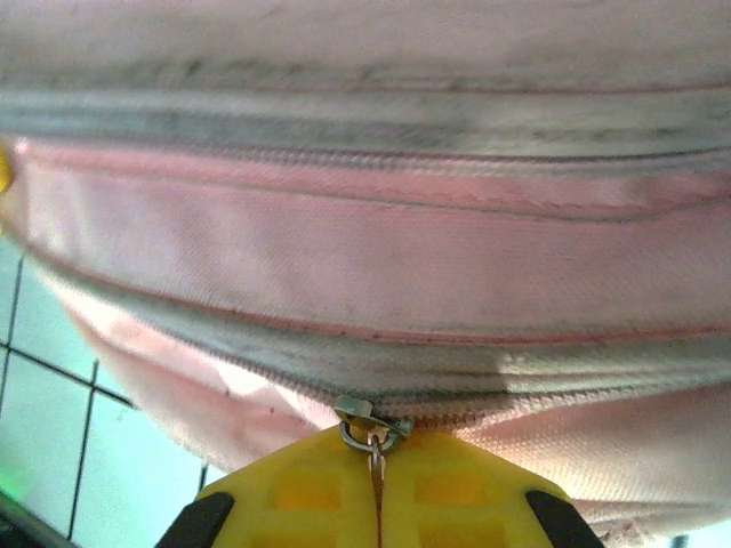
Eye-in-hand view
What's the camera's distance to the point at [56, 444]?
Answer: 29.0 cm
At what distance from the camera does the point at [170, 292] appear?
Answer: 11.5 cm
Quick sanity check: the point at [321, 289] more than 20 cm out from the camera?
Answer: no
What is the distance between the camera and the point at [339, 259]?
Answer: 9.8 cm
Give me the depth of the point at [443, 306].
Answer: 9.1 cm
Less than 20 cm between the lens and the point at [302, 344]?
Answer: yes
